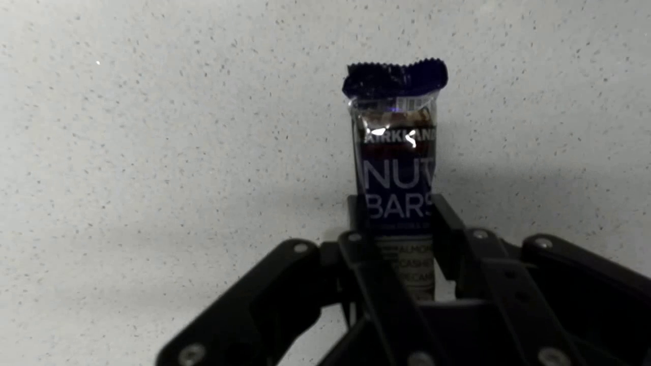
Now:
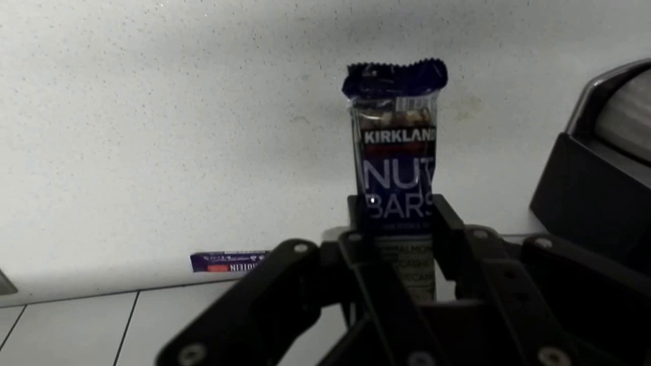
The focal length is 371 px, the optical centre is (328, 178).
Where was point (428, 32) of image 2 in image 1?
[548, 153]
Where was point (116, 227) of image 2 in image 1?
out of view
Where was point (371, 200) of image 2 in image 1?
moved
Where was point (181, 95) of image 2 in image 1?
[151, 215]
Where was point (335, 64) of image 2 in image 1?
hidden
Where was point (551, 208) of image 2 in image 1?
out of view
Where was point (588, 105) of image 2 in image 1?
out of view
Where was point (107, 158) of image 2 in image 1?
[16, 304]
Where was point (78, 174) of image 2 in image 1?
out of view
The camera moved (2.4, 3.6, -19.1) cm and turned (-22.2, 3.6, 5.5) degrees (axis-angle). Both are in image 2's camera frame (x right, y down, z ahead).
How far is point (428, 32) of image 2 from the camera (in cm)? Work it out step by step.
Match in image 1: (548, 153)
Lens distortion: small
With the camera's turn undone = (548, 153) rotated by (22.2, -3.6, -5.5) degrees = (530, -22)
Shift in x = 530 - 428 = 102 px
Pixels from centre = 530 - 328 = 202 px
Depth = (focal length * move right - pixels from centre * move ahead) / shift = (371 * 2.4 - 202 * (-19.1)) / 102 = (890.4 - (-3858.2)) / 102 = 4748.6 / 102 = 46.6 cm
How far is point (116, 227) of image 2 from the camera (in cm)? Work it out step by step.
Match in image 1: out of view, so can't triangulate
Estimated depth: about 59.7 cm
